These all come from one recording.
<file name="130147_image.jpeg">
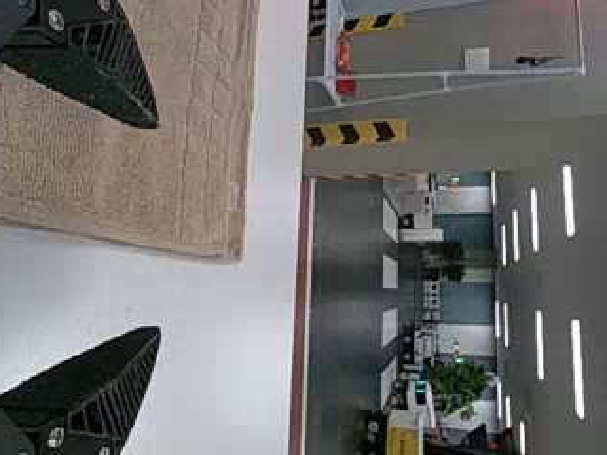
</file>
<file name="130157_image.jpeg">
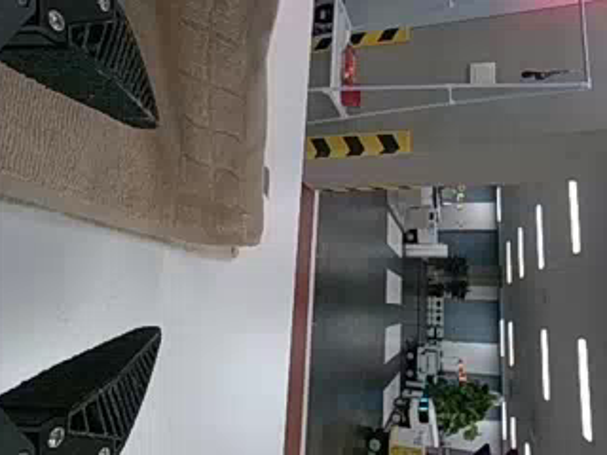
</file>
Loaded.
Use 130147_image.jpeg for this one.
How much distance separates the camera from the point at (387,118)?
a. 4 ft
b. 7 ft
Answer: b
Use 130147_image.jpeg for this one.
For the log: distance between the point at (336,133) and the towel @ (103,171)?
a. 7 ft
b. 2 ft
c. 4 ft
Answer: a
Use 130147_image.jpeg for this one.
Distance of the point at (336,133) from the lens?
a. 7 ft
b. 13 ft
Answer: a
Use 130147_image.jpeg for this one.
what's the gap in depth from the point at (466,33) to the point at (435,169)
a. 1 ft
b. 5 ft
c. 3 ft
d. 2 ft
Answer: d
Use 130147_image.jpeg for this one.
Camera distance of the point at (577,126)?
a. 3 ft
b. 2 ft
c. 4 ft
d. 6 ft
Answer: d
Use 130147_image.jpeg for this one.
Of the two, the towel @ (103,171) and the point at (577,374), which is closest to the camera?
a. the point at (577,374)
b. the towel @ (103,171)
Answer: b
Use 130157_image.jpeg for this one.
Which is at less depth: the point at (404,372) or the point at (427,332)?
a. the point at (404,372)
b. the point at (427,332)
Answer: a
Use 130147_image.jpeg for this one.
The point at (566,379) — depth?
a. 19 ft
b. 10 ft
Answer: a
